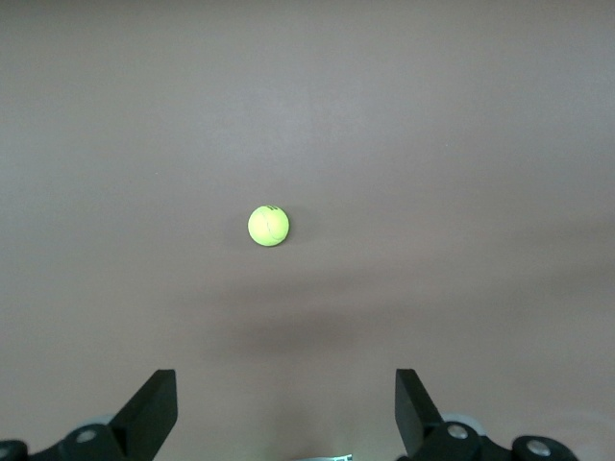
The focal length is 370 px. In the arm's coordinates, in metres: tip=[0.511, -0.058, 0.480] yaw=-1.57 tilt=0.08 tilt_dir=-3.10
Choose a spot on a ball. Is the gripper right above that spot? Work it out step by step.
Ball: at (269, 225)
Where the gripper would land: (303, 224)
Gap right in the picture ≈ -0.052 m
Gap up in the picture ≈ 0.008 m
Picture right, in the arm's axes = (cos(yaw), sin(yaw)) = (cos(-1.57), sin(-1.57)) = (0.001, -1.000)
Picture up, in the arm's axes = (-sin(yaw), cos(yaw)) = (1.000, 0.001)
Move = gap right * picture right + gap up * picture up = -0.052 * (0.001, -1.000) + 0.008 * (1.000, 0.001) = (0.008, 0.052) m
New position = tip + move = (0.511, -0.058) + (0.008, 0.052) = (0.519, -0.006) m
Distance to move = sqrt(0.008^2 + 0.052^2) = 0.053 m
Lined up (within 0.02 m)? 0.053 >= 0.02, so no
